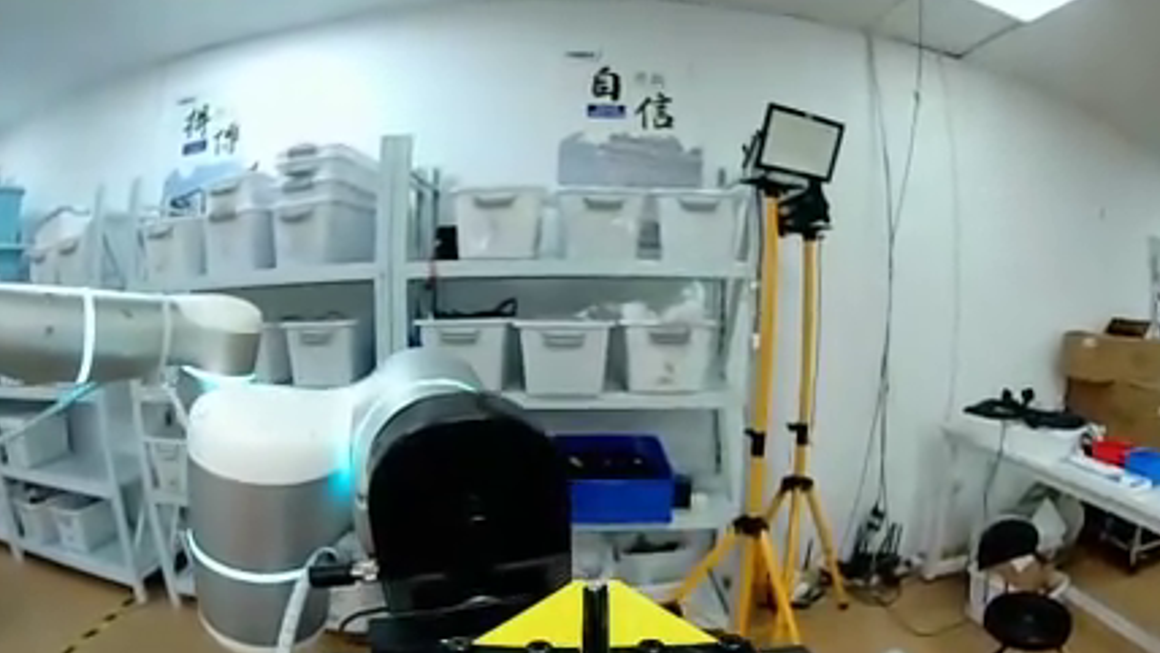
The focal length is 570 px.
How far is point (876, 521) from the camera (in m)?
2.39
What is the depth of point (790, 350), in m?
2.33
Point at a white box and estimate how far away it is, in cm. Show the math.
Position in the image: (562, 350)
Edge pixels: (524, 357), (605, 357)
Apparent size = 605 - 524 = 81 px
True size ≈ 24.4 cm
Distance from the camera = focal length * true size / apparent size = 570 * 24.4 / 81 = 171.7 cm
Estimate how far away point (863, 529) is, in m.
2.45
